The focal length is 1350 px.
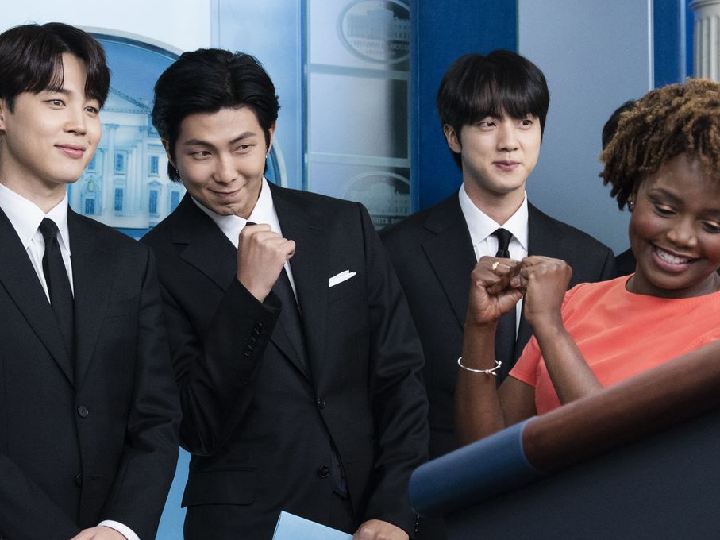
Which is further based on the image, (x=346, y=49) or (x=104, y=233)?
(x=346, y=49)

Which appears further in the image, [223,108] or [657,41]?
[657,41]

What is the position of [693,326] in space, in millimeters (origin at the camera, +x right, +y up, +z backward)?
(396, -69, -1651)

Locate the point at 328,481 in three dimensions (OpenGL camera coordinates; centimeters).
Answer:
(-6, -42, -268)

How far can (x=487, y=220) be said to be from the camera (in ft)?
10.7

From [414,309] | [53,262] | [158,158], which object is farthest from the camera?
[158,158]

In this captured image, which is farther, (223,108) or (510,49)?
(510,49)

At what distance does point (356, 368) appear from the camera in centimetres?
280

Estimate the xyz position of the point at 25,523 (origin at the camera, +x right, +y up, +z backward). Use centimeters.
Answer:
(-57, -44, -227)

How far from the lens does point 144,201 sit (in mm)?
4238

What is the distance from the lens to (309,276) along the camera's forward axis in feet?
9.25

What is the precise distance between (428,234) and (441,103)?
0.43 meters

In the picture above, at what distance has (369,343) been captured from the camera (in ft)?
9.41

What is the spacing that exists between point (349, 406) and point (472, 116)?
0.94 m

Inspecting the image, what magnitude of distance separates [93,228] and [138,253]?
0.35ft

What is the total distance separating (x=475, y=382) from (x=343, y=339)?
92 centimetres

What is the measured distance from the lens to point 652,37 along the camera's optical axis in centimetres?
482

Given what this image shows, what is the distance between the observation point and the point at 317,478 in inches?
105

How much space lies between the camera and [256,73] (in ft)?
9.39

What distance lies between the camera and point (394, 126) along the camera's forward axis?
4507 mm

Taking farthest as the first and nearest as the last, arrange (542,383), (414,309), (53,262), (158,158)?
(158,158) → (414,309) → (53,262) → (542,383)

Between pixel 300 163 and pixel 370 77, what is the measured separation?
373 mm

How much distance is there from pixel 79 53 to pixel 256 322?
0.66 metres
